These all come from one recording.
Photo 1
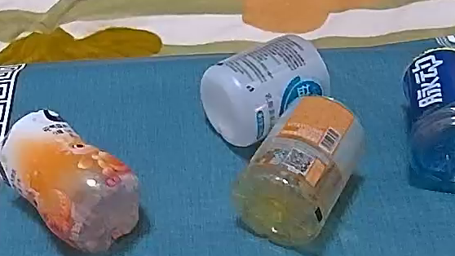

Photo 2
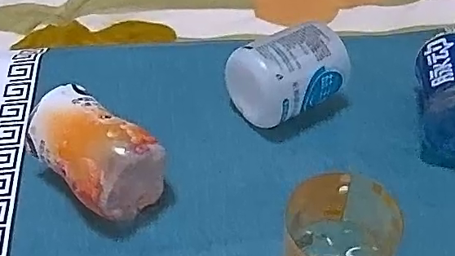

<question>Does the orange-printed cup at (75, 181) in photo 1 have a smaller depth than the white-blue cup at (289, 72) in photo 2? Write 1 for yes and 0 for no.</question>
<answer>1</answer>
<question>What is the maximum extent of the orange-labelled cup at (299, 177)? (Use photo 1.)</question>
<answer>~0.097m</answer>
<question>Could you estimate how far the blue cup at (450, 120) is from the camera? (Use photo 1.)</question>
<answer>~0.358m</answer>
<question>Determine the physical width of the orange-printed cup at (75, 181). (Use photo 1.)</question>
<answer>~0.054m</answer>
